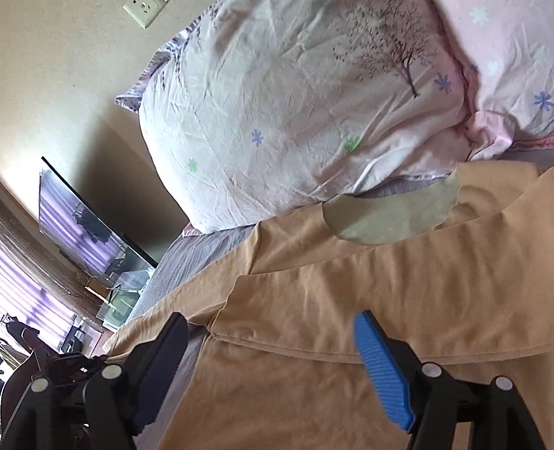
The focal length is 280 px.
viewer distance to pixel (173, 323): 4 inches
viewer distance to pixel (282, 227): 16 inches
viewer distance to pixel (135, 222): 37 inches
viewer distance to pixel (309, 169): 14 inches
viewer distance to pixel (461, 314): 6 inches
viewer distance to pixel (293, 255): 14 inches
